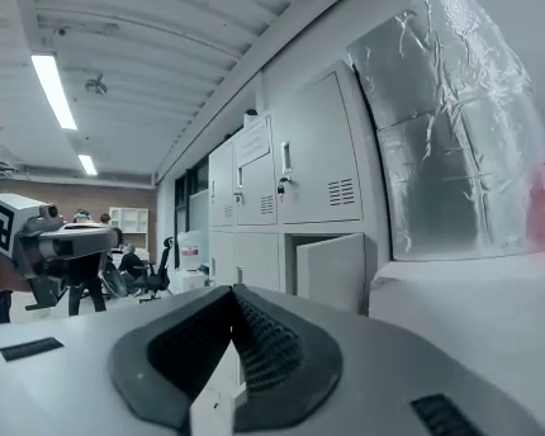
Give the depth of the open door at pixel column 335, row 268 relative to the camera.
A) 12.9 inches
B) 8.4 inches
A) 12.9 inches
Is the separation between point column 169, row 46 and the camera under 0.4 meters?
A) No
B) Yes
A) No
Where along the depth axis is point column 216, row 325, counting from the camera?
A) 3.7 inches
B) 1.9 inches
A) 3.7 inches
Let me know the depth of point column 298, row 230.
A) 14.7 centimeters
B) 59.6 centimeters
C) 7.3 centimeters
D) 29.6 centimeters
B) 59.6 centimeters
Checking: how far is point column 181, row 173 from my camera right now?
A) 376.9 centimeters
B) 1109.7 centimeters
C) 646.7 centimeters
A) 376.9 centimeters
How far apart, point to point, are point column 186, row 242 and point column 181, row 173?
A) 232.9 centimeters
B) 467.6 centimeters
A) 232.9 centimeters
